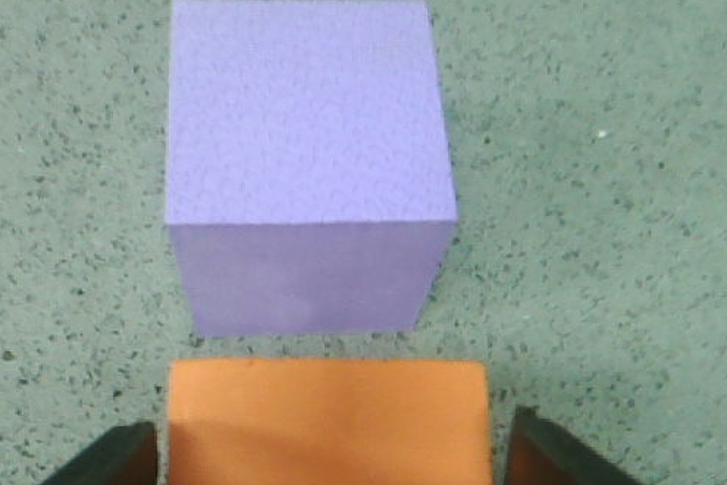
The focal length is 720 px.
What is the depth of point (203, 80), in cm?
16.1
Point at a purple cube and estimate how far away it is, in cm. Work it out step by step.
Position in the image: (310, 202)
Edges: (168, 167), (450, 167)
Span in the image = 450 - 168 = 282 px
True span ≈ 5.9 cm
Depth = focal length * true span / span in the image = 720 * 5.9 / 282 = 15.1 cm
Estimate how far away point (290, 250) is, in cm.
15.7
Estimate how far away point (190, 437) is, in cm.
12.9
